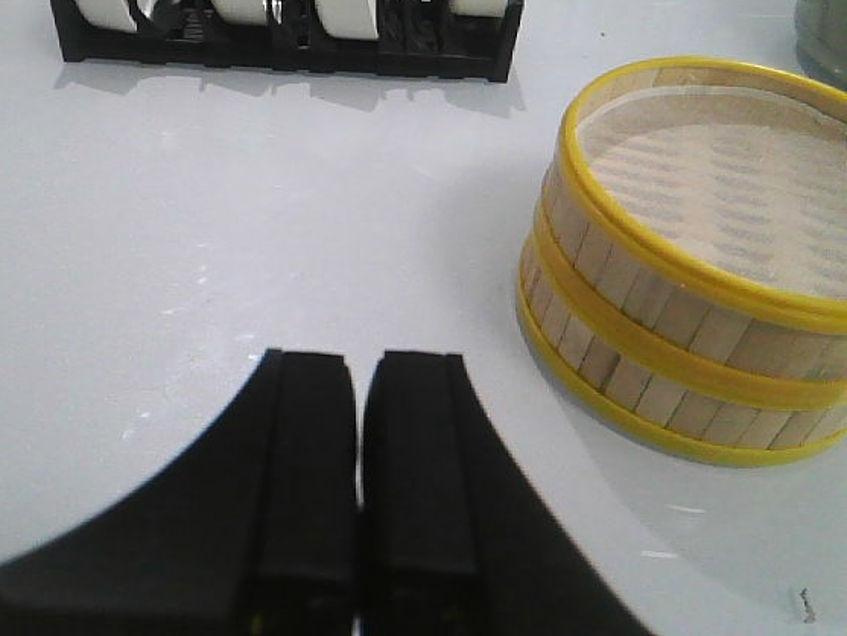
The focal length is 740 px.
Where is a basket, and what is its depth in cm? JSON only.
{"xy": [683, 267], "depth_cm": 34.2}
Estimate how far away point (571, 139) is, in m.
0.40
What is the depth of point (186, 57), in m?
0.67
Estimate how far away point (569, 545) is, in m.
0.08
